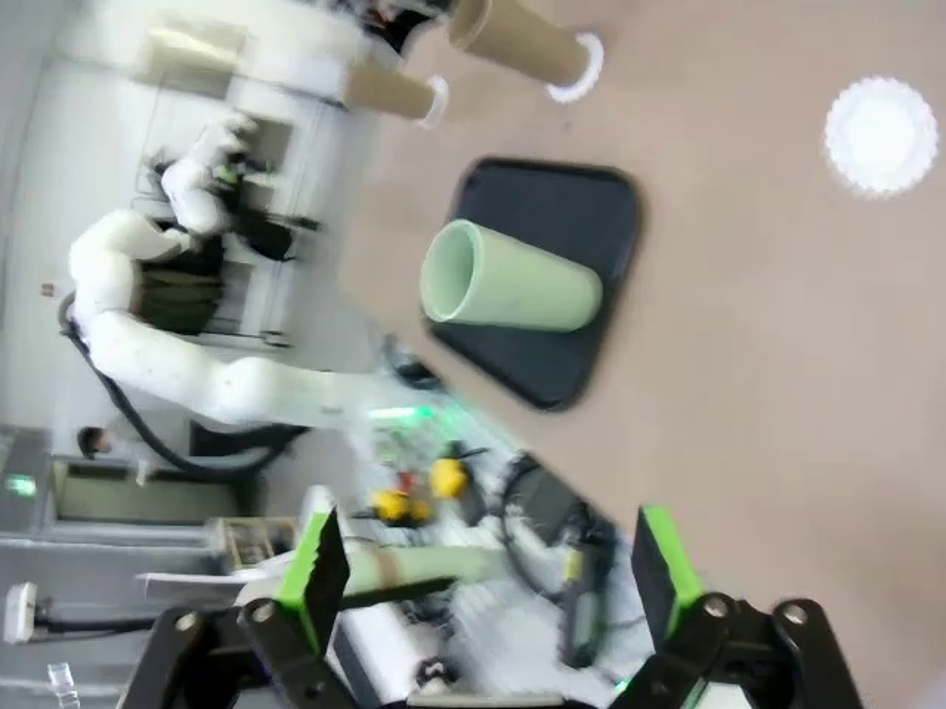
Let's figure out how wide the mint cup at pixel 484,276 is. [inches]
about 3.0 inches
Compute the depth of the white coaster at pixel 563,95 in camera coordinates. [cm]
about 59.2 centimeters
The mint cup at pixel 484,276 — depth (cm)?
about 42.9 centimeters
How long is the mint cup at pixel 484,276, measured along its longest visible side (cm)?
about 18.1 centimeters
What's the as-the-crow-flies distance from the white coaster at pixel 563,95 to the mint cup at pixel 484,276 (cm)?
about 32.3 centimeters
